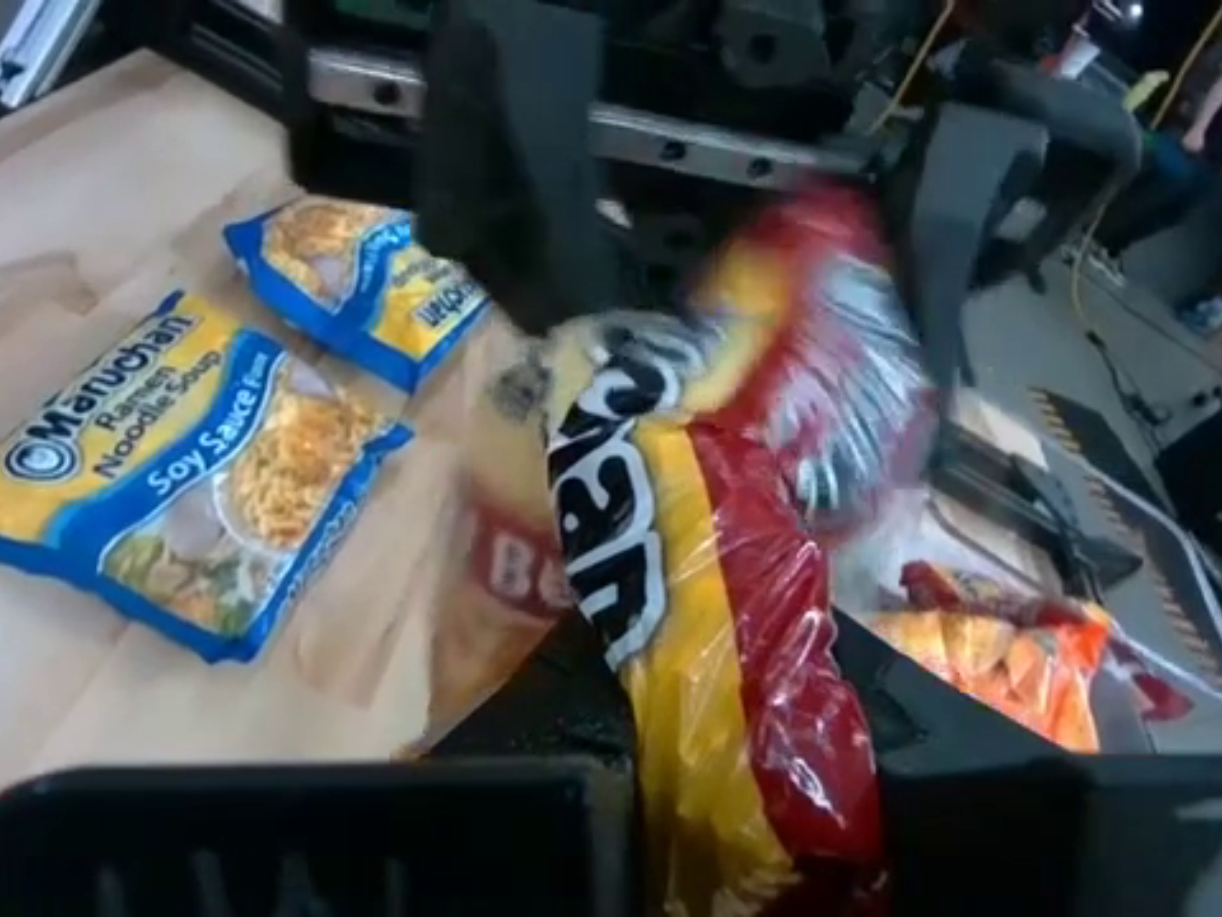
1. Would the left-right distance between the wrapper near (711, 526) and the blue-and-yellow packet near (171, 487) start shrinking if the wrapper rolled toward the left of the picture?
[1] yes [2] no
1
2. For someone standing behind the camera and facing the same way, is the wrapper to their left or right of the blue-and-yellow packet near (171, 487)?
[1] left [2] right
2
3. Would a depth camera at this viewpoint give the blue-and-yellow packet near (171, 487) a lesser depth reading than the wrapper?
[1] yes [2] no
2
